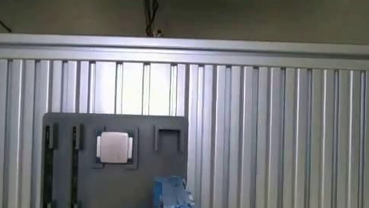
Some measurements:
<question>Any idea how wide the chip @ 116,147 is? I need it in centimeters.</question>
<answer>About 5.0 centimeters across.</answer>
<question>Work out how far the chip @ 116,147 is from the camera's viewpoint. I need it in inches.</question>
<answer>Depth: 16.2 inches.</answer>
